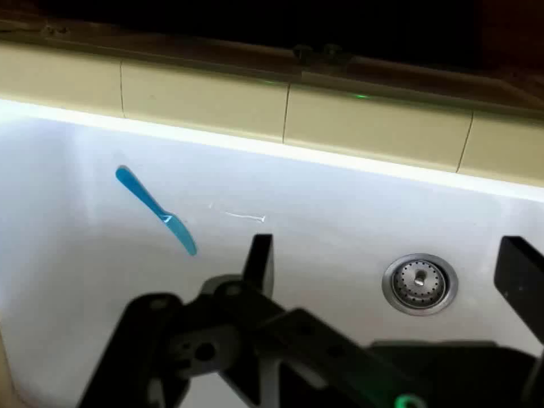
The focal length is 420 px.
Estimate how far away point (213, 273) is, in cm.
67.8
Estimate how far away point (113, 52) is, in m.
0.381
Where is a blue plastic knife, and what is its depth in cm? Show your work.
Location: (123, 174)
Edge pixels: (118, 167), (196, 249)
Apparent size = √((196 - 118)² + (249 - 167)²) = 113 px
Physical size ≈ 16.9 cm
Depth = focal length × physical size / apparent size = 420 × 16.9 / 113 = 62.8 cm
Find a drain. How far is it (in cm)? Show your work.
Location: (418, 278)
Edge pixels: (382, 284), (457, 284)
Apparent size = 457 - 382 = 75 px
Physical size ≈ 11.0 cm
Depth = focal length × physical size / apparent size = 420 × 11.0 / 75 = 61.6 cm
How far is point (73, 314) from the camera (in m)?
0.703
